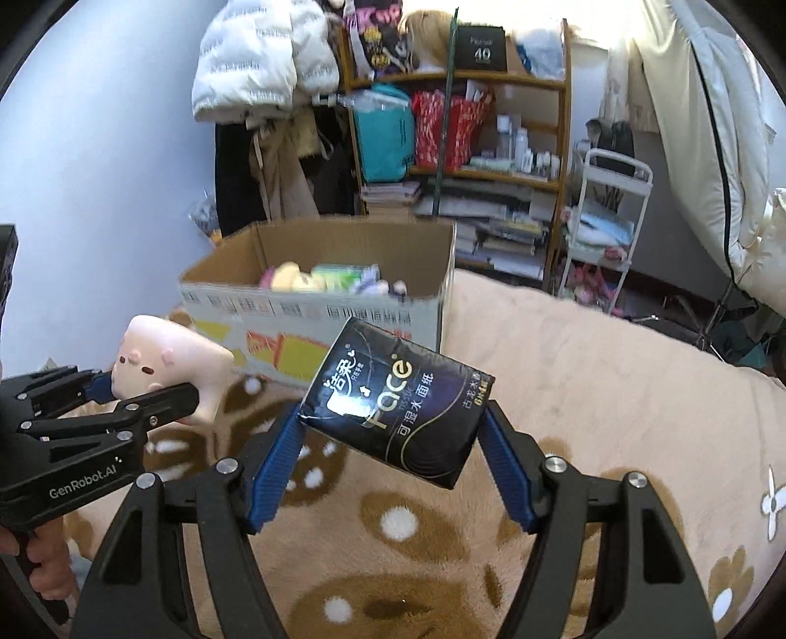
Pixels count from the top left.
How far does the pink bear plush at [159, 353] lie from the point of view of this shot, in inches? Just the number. 5.0
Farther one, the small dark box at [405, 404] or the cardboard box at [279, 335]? cardboard box
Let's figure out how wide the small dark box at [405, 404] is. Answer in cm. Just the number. 4.4
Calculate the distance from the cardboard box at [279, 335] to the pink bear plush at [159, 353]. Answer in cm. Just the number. 10.8
